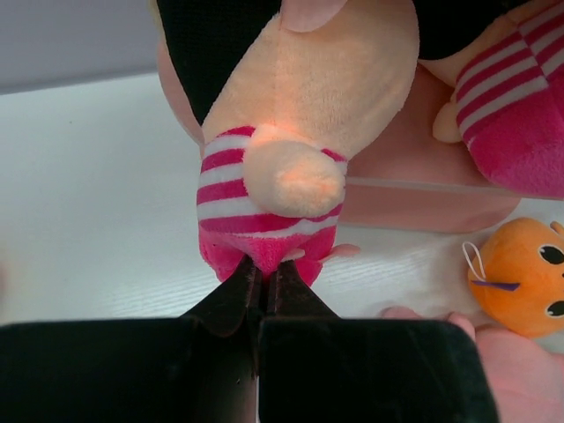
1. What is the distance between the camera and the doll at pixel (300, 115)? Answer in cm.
11.7 cm
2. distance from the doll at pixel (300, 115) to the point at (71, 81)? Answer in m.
0.439 m
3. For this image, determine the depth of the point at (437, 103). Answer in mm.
234 mm
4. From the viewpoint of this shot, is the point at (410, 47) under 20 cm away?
yep
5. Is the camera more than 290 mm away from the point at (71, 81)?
yep
